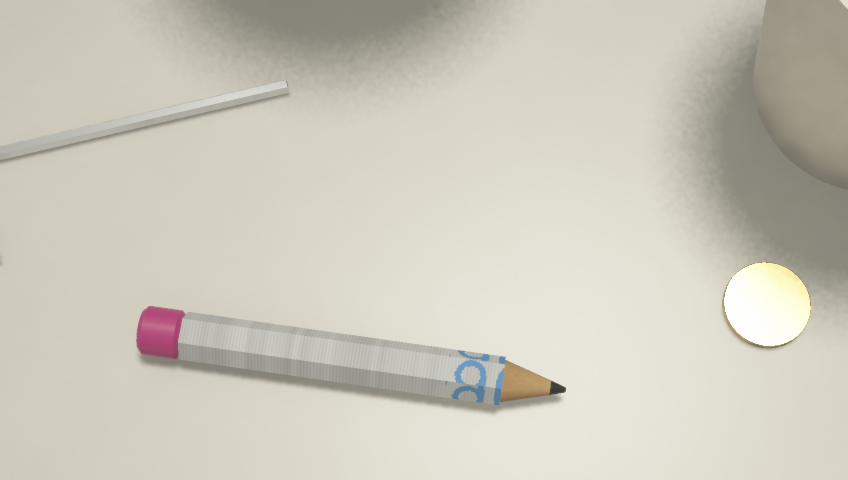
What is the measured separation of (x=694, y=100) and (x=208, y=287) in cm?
11.7

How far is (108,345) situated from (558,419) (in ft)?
0.323

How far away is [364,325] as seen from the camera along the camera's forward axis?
341mm

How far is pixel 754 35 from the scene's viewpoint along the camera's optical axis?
14.17 inches

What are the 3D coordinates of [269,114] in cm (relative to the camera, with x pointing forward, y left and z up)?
(35.6, 3.5, 2.8)

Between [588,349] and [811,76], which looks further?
[588,349]

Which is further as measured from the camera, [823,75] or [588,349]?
[588,349]

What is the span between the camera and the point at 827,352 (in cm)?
33.9

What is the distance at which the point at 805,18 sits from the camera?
28.5 centimetres

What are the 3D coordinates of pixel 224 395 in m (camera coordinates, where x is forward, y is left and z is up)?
(0.337, 0.043, -0.033)

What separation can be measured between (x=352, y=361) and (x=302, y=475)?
0.088 ft

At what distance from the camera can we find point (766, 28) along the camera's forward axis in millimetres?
322

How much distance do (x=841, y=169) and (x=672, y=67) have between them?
0.152 feet

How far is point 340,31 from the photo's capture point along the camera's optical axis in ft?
1.185

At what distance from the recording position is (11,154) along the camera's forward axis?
0.351m

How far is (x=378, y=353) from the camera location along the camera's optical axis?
0.330 meters

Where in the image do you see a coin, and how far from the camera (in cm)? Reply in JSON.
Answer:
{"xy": [766, 305], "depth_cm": 34.0}

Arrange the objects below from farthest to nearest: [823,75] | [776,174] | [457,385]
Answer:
[776,174] → [457,385] → [823,75]
